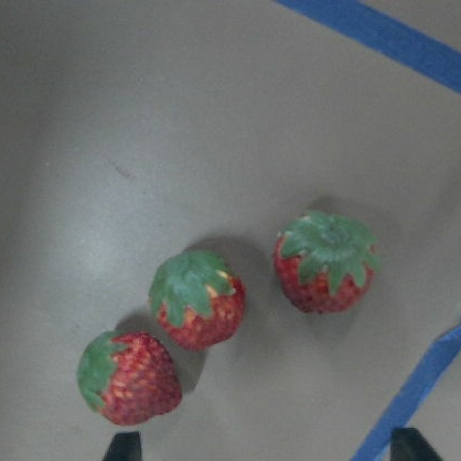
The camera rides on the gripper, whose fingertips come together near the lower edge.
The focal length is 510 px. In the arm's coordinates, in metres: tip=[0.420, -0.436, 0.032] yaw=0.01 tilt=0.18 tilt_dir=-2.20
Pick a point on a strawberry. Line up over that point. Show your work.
Strawberry: pixel (127, 377)
Spot straight below the gripper: (268, 397)
Offset right in the image ≈ -0.045 m
Offset up in the image ≈ 0.020 m
Image right, in the arm's axes = (cos(yaw), sin(yaw)) = (cos(0.01), sin(0.01)) = (1.000, 0.010)
Image up, in the arm's axes = (-sin(yaw), cos(yaw)) = (-0.010, 1.000)
Move = offset right * image right + offset up * image up = -0.045 * (1.000, 0.010) + 0.020 * (-0.010, 1.000) = (-0.045, 0.020) m
Goal = tip + move = (0.420, -0.436) + (-0.045, 0.020) = (0.375, -0.416) m
Length of the move = sqrt((-0.045)^2 + 0.020^2) = 0.049 m
Lined up before moving (within 0.02 m)? 0.049 >= 0.02, so no
